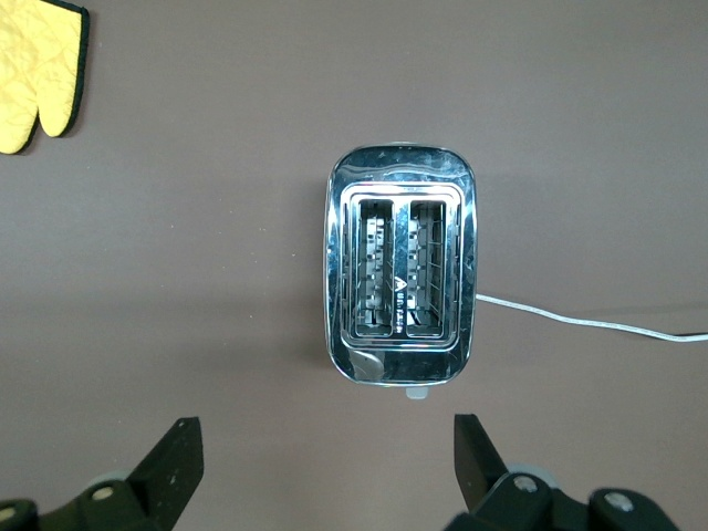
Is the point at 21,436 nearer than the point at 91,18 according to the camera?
No

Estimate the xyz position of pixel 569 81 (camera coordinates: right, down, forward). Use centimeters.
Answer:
(29.4, -25.8, 58.7)

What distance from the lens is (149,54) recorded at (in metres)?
0.603

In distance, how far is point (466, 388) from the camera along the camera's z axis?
24.52 inches

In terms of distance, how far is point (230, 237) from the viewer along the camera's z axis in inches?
24.31

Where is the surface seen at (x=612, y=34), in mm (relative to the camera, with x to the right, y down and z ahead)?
(350, -319, 581)

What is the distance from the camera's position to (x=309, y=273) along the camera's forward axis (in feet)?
2.027

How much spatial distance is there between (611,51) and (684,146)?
166mm

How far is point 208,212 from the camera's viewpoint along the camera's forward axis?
0.616 m

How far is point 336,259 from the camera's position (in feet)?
1.418

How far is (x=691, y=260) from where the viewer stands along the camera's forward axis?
0.599m

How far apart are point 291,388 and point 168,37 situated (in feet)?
1.753

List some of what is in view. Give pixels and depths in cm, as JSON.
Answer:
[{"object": "toaster", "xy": [401, 266], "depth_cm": 43.0}]

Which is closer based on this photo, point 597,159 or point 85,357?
point 597,159

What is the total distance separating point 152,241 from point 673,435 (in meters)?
0.810

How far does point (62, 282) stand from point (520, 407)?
700mm

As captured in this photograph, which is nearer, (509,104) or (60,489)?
(509,104)

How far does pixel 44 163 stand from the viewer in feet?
2.026
